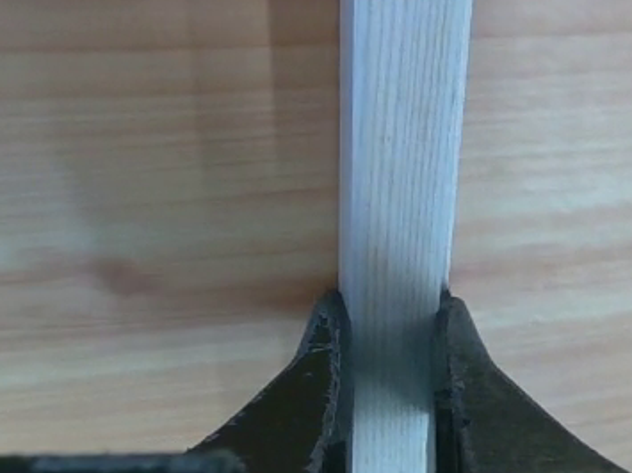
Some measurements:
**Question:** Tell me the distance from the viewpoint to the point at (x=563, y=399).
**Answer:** 178 mm

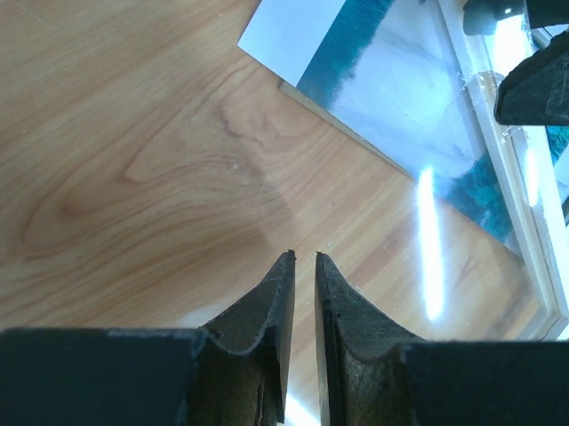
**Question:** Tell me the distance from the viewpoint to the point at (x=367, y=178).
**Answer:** 186 mm

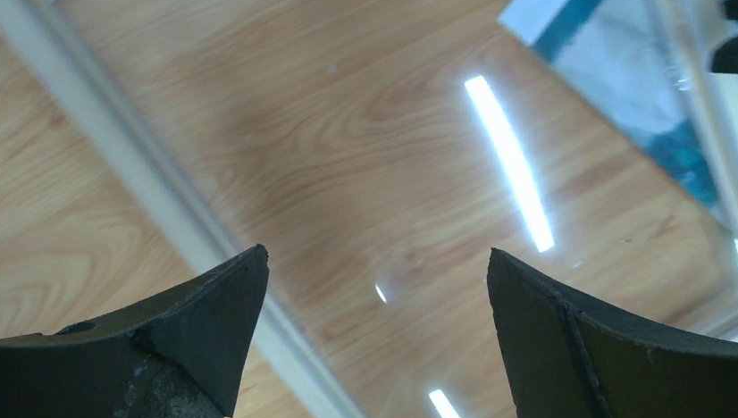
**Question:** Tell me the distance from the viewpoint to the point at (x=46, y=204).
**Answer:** 224 mm

